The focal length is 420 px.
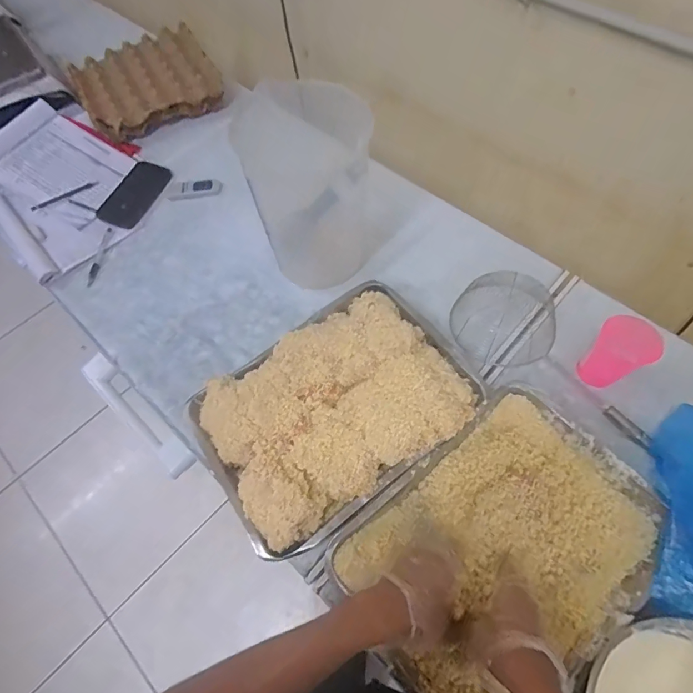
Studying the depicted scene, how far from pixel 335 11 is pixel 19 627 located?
2.383m

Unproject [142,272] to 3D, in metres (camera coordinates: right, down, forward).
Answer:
(-0.400, -0.145, 0.822)

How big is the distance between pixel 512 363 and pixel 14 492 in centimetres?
185.2

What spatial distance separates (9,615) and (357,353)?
75.64 inches

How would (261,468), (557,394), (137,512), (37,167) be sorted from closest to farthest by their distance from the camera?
(261,468)
(557,394)
(37,167)
(137,512)

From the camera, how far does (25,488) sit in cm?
160.5

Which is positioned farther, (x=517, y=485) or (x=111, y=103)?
(x=111, y=103)

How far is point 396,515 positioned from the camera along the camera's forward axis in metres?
0.579

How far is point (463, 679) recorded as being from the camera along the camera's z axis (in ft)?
1.577

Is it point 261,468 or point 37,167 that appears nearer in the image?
point 261,468

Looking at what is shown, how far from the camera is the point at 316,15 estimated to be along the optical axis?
110.7 cm

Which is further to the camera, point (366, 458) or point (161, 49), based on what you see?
point (161, 49)

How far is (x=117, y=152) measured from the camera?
1.002m

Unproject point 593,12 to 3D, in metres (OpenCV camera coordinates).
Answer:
(0.395, -0.533, 0.670)

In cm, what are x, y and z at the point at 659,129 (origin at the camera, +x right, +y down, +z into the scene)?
(52.4, -36.2, 70.1)

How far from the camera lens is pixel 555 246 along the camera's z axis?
39.41 inches

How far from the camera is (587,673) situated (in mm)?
451

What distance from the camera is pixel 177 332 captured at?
0.746m

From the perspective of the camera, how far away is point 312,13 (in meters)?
1.099

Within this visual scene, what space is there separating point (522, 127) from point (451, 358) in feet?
1.854

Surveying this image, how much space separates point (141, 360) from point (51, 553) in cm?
148.9

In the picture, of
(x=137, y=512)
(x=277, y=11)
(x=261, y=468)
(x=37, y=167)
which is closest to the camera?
(x=261, y=468)

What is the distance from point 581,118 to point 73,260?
3.370 feet
